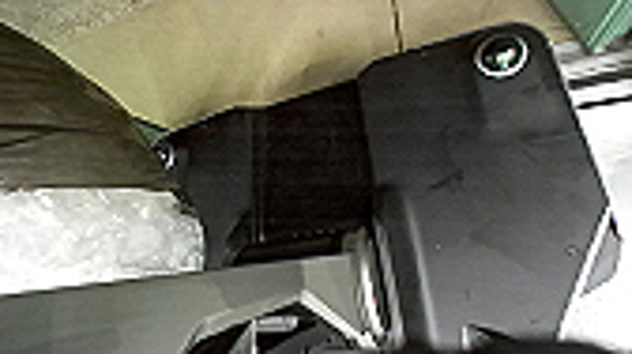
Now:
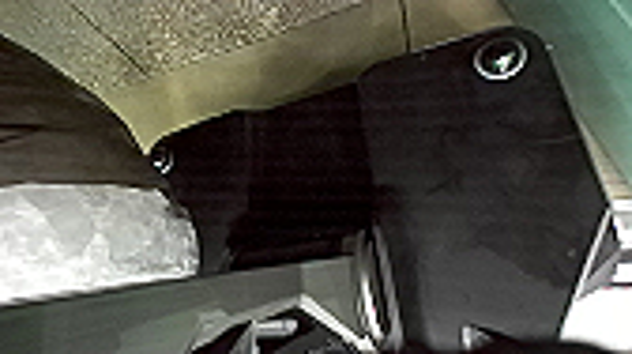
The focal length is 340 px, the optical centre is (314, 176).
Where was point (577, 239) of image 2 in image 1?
[577, 237]
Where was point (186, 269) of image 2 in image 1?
[191, 266]
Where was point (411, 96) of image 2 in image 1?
[412, 93]
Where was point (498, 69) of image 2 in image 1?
[498, 66]
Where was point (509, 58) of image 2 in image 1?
[510, 54]
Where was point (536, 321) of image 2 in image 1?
[535, 321]
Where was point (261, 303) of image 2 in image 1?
[262, 298]
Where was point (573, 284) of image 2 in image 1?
[573, 283]
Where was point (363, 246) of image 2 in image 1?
[363, 243]
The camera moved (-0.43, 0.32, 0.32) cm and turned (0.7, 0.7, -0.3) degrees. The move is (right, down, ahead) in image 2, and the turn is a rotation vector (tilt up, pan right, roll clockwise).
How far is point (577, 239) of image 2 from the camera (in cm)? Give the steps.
In image 1: (577, 237)
Lens distortion: small
Corrected for the turn = (577, 237) rotated by (-0.7, -0.7, 0.3) degrees = (571, 242)
Parallax in x = 571 − 577 = -6 px, too small to triangulate
Depth by eye ≈ 35.0 cm
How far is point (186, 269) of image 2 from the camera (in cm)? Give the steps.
In image 1: (191, 266)
Lens distortion: small
Corrected for the turn = (191, 266) rotated by (-0.7, -0.7, 0.3) degrees = (185, 270)
Parallax in x = 185 − 186 = -1 px, too small to triangulate
Depth by eye ≈ 32.2 cm
